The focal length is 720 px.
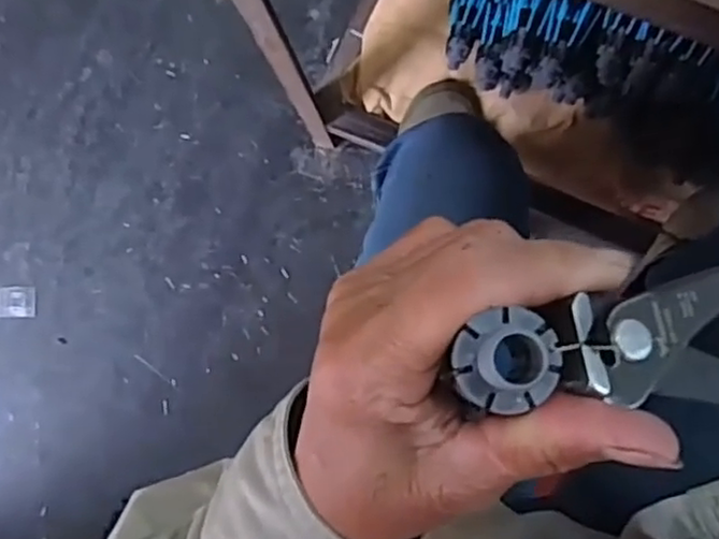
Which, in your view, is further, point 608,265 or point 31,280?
point 31,280

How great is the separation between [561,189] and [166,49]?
602mm

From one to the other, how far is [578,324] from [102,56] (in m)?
1.038

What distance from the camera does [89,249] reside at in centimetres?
104.5

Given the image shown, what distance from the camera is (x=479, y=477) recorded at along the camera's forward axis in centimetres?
18.2

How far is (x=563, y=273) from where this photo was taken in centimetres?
17.2

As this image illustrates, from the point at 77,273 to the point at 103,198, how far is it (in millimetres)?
117

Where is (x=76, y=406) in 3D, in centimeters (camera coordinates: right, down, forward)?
(-41.4, 20.1, 105.1)

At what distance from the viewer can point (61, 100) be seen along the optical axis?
1.060m

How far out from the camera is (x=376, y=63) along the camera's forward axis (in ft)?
2.917

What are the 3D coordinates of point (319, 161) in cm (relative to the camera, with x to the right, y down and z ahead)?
(-5.7, -15.6, 103.8)

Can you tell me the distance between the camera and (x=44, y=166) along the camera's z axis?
104.5 cm

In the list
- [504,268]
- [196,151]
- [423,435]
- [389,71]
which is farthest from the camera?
[196,151]

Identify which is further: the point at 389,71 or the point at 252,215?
the point at 252,215

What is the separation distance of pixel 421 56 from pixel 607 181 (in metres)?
0.271

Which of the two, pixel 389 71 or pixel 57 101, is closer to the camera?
pixel 389 71

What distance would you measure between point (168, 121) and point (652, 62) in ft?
2.231

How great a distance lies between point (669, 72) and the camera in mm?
621

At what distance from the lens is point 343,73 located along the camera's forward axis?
909 millimetres

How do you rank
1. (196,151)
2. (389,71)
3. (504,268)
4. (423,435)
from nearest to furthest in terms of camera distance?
1. (504,268)
2. (423,435)
3. (389,71)
4. (196,151)

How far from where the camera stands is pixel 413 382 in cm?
17.5

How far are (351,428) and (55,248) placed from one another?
97.4cm

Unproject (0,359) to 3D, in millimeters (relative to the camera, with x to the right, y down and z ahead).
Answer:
(-529, 132, 1056)
